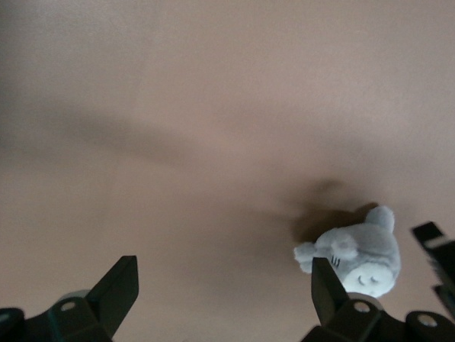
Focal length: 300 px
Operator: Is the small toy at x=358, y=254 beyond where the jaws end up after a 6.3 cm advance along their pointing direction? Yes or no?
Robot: yes
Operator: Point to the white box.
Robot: I don't see any white box in this image.
